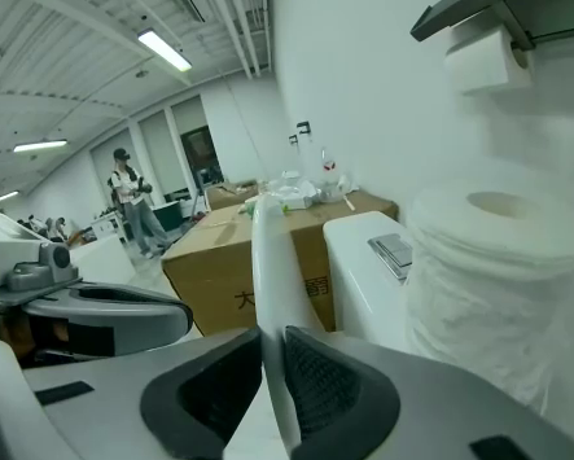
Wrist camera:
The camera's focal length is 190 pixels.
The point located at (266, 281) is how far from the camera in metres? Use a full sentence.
Relative to the camera, the point located at (266, 281) sits at a depth of 0.11 m.

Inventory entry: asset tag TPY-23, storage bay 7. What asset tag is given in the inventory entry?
TPY-23

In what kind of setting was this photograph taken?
It was taken indoors, in a large room with white walls and ceiling lights.

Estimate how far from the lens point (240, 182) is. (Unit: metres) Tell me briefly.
Point (240, 182) sits 3.61 m from the camera.

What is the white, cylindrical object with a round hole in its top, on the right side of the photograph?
A large paper roll

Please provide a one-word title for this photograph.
Workspace

